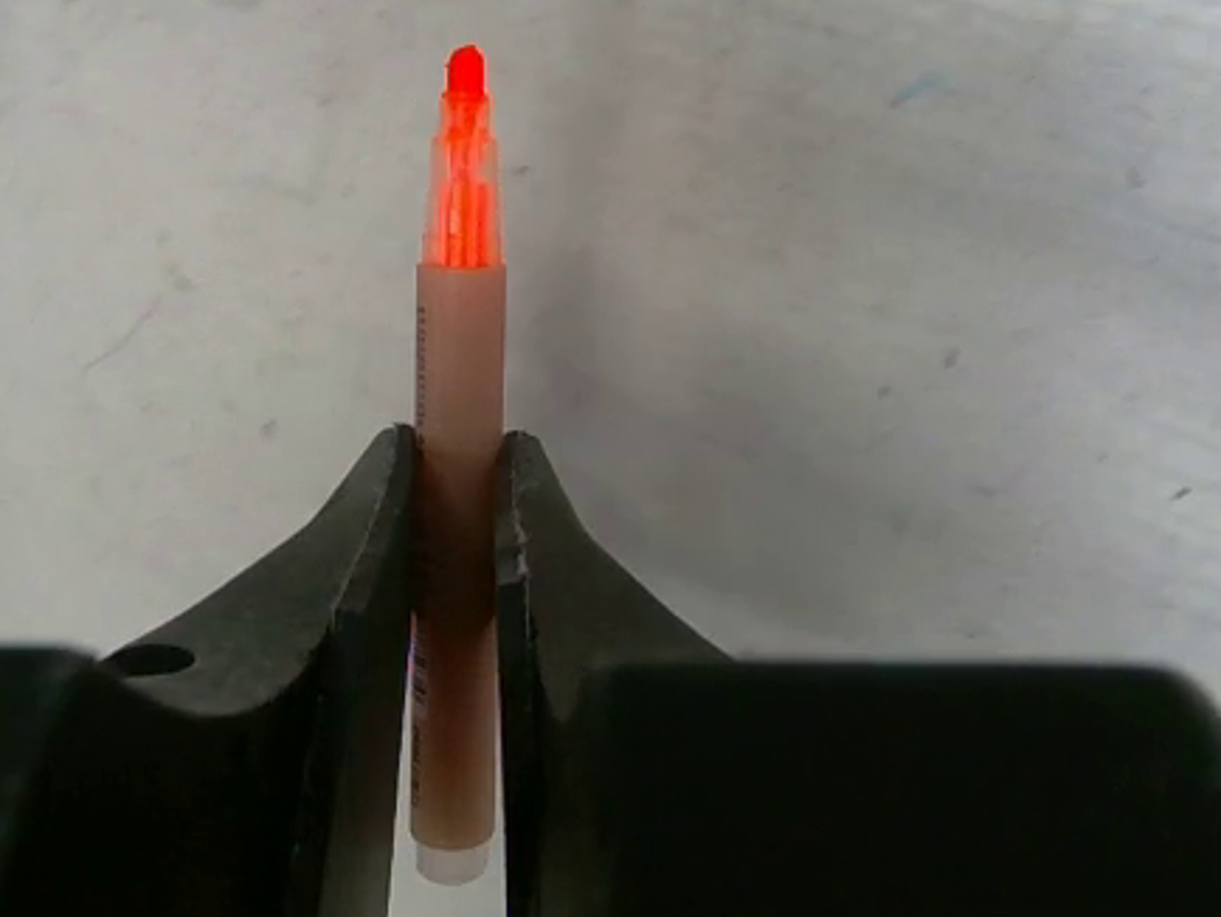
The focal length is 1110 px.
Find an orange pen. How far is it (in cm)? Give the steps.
Position in the image: (459, 265)
Edges: (450, 882), (465, 49)
Size in the image = √((465 − 450)² + (882 − 49)²) = 833 px
True size ≈ 10.8 cm
Distance from the camera = focal length × true size / size in the image = 1110 × 10.8 / 833 = 14.4 cm
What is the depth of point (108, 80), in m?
0.207
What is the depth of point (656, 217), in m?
0.170
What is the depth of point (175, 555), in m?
0.226
